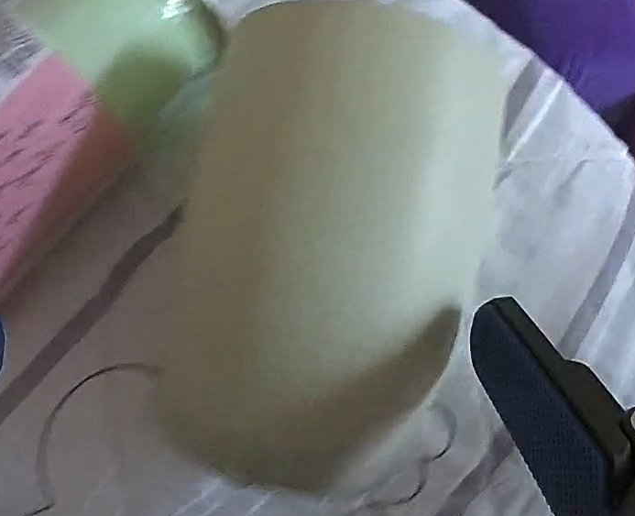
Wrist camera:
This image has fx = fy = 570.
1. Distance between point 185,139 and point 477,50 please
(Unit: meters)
0.104 meters
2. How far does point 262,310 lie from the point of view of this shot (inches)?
4.3 inches
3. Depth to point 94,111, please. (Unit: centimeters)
13.6 centimeters
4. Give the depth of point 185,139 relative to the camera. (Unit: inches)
7.2 inches
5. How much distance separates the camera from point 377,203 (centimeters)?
11.1 centimeters
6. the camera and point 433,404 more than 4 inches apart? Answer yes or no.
Yes
